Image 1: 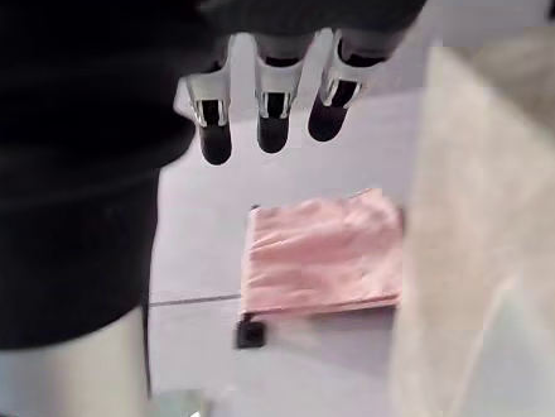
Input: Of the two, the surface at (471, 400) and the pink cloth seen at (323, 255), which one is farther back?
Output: pink cloth seen at (323, 255)
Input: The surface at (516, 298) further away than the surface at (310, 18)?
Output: yes
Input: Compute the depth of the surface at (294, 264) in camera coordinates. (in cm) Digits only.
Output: 83.3
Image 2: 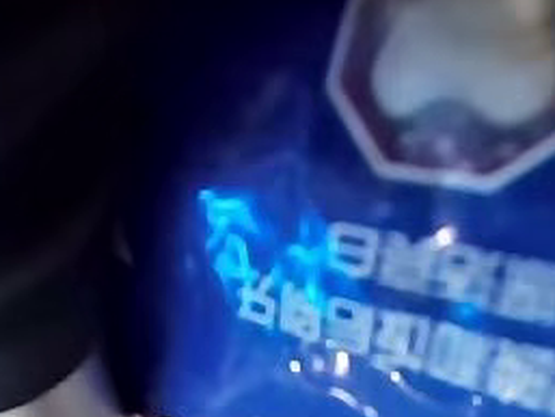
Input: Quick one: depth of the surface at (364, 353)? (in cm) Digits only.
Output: 6.9
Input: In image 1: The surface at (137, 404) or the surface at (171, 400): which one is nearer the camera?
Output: surface at (137, 404)
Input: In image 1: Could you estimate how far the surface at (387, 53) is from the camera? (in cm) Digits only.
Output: 12.4
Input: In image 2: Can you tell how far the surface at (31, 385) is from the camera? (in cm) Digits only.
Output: 6.6
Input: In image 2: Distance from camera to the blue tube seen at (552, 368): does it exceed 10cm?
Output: no
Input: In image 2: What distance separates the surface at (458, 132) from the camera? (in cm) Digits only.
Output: 6.6
